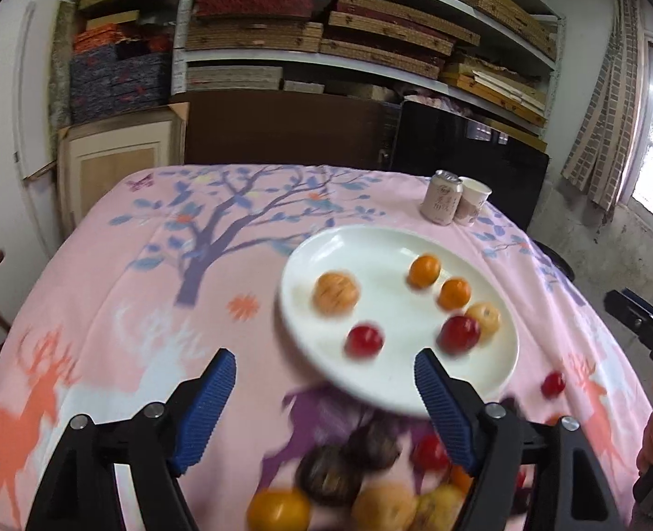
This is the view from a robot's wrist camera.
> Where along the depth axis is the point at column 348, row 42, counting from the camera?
~0.903 metres
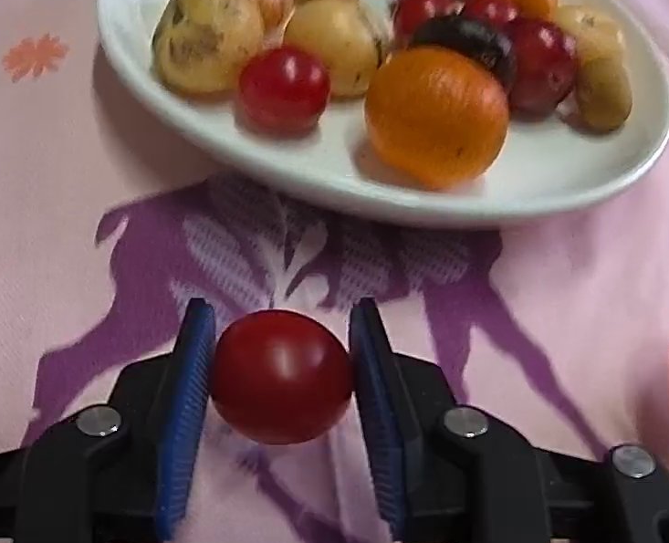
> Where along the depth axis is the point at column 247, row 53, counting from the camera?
~0.177 metres
